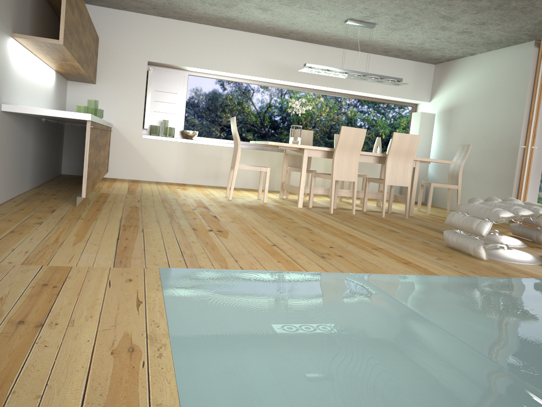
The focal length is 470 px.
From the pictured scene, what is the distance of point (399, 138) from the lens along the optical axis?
18.2 ft

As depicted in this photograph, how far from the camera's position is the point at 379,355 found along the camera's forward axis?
160 cm

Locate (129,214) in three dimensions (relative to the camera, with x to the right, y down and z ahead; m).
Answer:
(-1.19, 0.21, 3.96)

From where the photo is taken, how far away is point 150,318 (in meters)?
1.73

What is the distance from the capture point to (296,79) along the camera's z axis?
7636mm

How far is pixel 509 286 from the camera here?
2.79 metres

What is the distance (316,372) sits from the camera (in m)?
1.43

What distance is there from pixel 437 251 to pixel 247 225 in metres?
1.56

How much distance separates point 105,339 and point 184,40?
6269 mm

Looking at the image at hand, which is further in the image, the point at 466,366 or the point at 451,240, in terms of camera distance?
the point at 451,240

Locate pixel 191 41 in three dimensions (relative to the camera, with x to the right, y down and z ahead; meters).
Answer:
(-1.20, -2.24, 7.13)

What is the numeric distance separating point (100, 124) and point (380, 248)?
10.6 feet

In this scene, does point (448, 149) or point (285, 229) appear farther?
point (448, 149)

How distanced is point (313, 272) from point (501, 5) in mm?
4086

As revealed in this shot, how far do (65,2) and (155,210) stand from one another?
1.89m

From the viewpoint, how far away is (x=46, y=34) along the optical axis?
16.6 ft

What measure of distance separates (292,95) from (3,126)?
5.14 metres

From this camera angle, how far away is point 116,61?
687 centimetres

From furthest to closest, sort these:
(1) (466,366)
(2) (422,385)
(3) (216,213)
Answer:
(3) (216,213) → (1) (466,366) → (2) (422,385)

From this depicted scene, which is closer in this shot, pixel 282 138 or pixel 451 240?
pixel 451 240

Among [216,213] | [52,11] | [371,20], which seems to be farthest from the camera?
[371,20]

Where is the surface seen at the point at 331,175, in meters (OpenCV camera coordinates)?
(0.70, -0.16, 5.49)

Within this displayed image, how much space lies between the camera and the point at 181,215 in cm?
419
